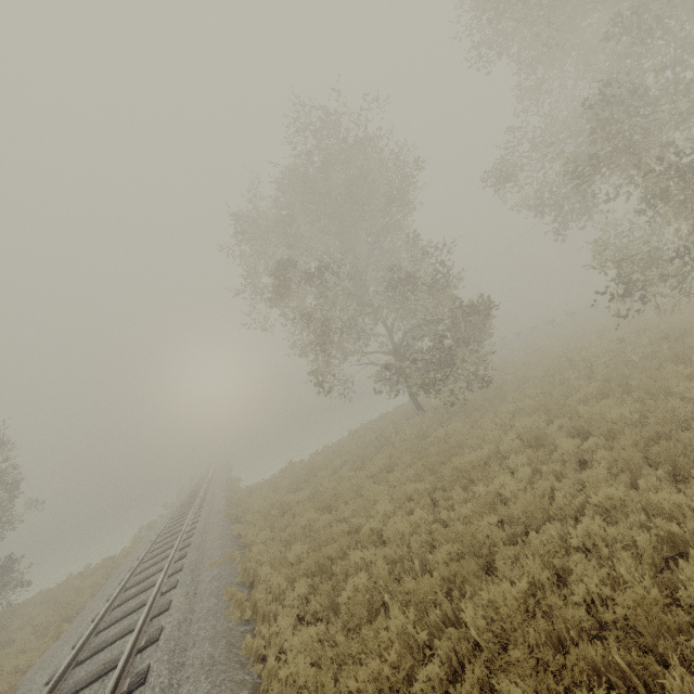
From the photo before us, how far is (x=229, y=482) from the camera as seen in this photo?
27.4 m

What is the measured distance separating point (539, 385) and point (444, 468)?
22.0 feet

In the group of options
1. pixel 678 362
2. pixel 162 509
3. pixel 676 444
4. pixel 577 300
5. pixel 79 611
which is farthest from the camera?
pixel 577 300

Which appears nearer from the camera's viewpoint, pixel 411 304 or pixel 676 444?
pixel 676 444

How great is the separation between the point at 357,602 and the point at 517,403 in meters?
9.90

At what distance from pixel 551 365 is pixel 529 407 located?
640 cm

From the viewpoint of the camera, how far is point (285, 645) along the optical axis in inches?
212

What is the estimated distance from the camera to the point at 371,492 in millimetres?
11008

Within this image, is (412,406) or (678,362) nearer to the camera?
(678,362)

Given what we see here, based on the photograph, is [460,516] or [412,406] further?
[412,406]

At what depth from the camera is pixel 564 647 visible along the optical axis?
13.0 feet

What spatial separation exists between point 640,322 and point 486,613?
700 inches

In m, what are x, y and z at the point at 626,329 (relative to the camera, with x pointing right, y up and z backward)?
(14.11, 0.90, -17.53)

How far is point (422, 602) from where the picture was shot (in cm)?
540

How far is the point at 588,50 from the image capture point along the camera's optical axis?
47.6 ft

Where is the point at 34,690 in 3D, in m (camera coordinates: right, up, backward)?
(-6.87, -7.54, -7.62)

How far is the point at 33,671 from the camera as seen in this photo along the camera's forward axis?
8.91 m

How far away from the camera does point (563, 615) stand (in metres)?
4.09

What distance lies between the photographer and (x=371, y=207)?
17.2 metres

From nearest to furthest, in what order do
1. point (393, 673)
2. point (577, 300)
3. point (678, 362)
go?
1. point (393, 673)
2. point (678, 362)
3. point (577, 300)
